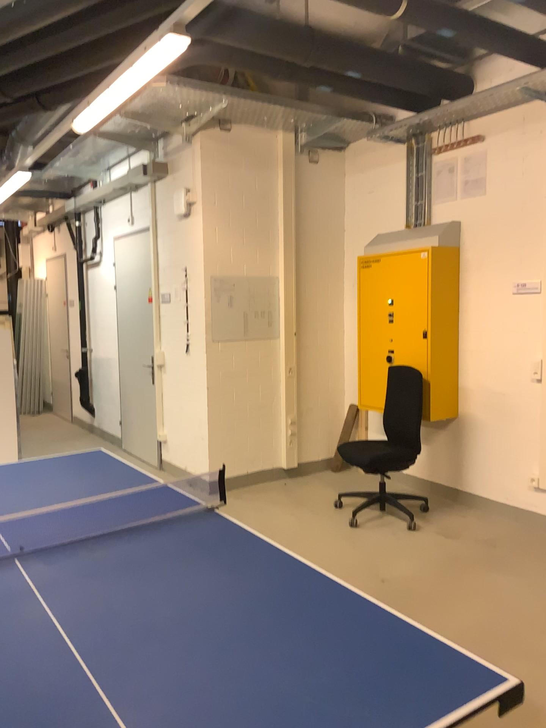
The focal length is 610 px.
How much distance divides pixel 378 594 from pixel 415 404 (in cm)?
157

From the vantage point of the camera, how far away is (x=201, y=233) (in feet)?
16.0

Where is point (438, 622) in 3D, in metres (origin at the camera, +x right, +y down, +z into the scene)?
(0.82, 1.31, 2.98)

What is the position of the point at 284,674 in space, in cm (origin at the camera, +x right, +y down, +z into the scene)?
(3, 71, 135)

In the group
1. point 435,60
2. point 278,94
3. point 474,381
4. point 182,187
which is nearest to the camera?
point 435,60

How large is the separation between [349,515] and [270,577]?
285cm

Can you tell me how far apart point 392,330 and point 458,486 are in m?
1.34

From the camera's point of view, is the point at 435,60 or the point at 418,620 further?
the point at 435,60

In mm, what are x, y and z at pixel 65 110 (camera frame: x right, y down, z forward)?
(-1367, -1623, 4016)

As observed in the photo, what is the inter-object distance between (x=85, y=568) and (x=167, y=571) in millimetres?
262

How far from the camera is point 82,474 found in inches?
118

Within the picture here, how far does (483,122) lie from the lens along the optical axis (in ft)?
14.3

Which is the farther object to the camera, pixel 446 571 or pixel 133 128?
pixel 133 128

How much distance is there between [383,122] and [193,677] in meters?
4.40

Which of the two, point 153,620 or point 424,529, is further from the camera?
point 424,529

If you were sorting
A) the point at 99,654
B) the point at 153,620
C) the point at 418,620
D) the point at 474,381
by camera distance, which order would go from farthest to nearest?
the point at 474,381 → the point at 418,620 → the point at 153,620 → the point at 99,654

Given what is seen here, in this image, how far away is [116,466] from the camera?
3.15 metres

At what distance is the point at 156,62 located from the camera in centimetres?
294

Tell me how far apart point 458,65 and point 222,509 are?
3.58 metres

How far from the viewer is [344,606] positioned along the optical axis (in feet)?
5.36

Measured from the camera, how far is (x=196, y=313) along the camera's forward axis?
4934 mm

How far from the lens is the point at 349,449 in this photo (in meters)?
4.39

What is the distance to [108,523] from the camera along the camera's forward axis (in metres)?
2.14
